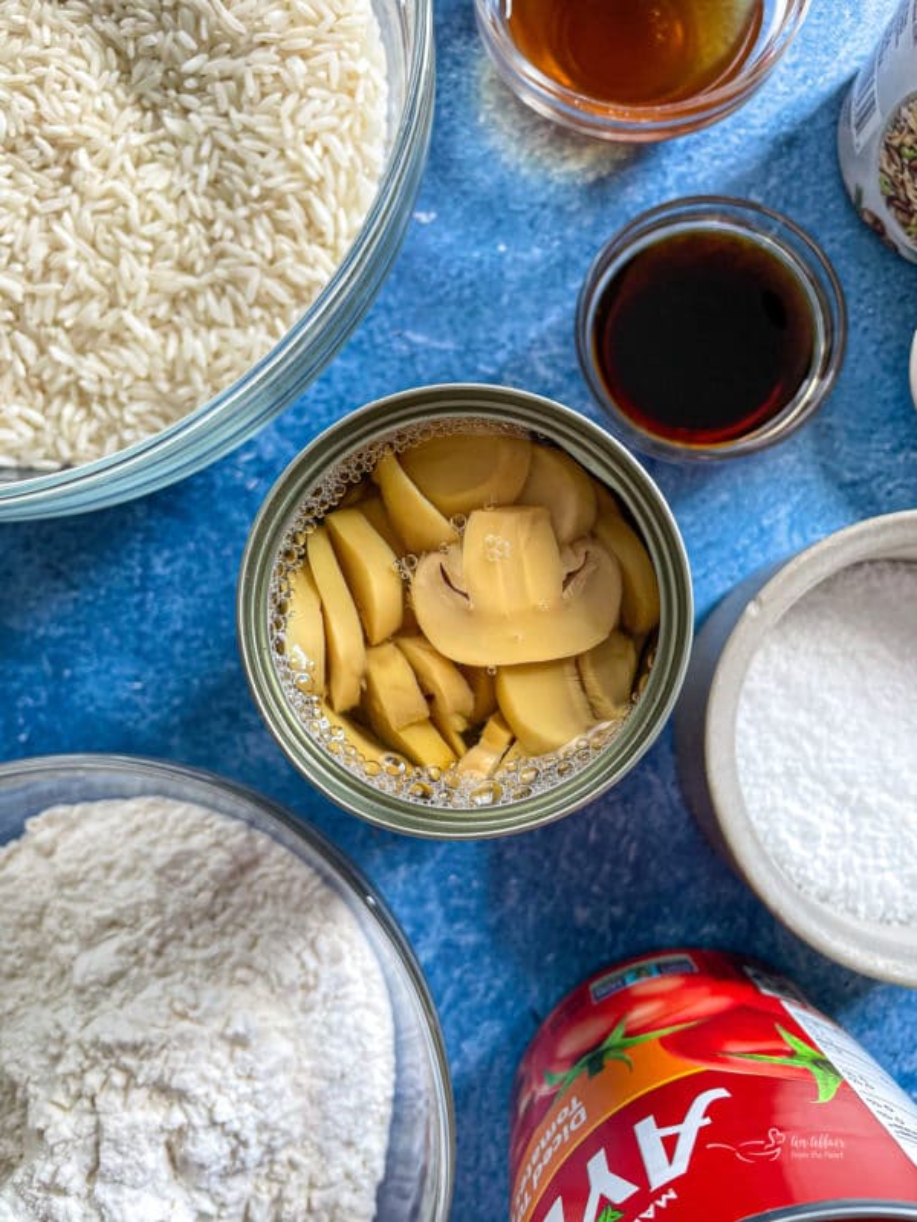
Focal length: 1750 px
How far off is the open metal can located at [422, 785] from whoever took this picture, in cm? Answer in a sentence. Looking through the camera, the open metal can located at [422, 785] is about 29.6 cm away.
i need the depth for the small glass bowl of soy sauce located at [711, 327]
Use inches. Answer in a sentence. The camera is separated from the small glass bowl of soy sauce located at [711, 327] by 13.2 in.
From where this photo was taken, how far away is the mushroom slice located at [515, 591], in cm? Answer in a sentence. Along the camera's viewing axis, the mushroom slice located at [515, 591] is 29.6 cm out.
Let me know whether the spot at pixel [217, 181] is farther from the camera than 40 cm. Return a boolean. false
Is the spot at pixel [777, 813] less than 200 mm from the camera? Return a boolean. false
